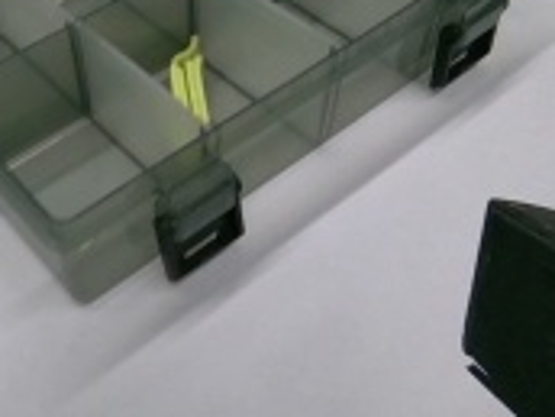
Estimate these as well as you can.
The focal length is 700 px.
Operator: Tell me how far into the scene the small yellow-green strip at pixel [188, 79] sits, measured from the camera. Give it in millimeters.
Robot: ~244 millimeters.
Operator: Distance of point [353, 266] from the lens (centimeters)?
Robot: ~21.0 centimeters.
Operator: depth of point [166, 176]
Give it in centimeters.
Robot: ~17.7 centimeters.
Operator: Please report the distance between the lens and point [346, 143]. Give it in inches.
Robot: ~9.5 inches.
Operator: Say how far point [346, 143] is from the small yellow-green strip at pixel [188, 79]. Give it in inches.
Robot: ~2.3 inches.
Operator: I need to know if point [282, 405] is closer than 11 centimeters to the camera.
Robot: Nope.
